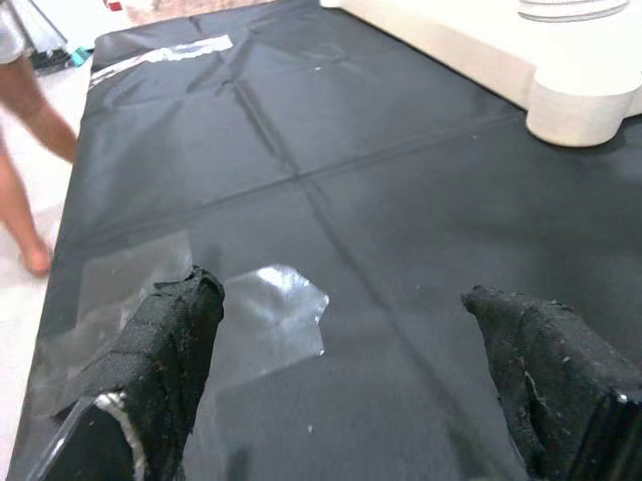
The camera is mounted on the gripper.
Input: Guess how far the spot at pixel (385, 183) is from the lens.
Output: 0.278 m
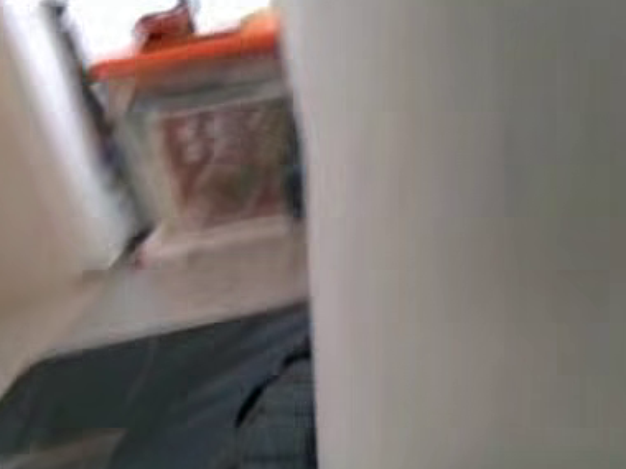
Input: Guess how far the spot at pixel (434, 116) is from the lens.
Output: 0.049 m
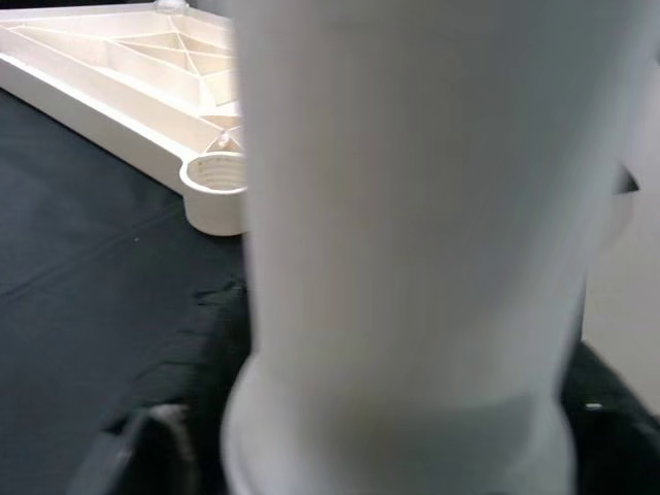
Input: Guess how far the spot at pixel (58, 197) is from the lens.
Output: 0.290 m
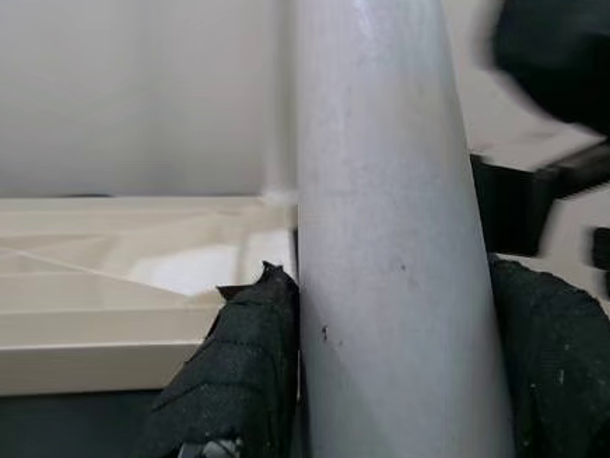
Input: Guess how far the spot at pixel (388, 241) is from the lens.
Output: 0.086 m
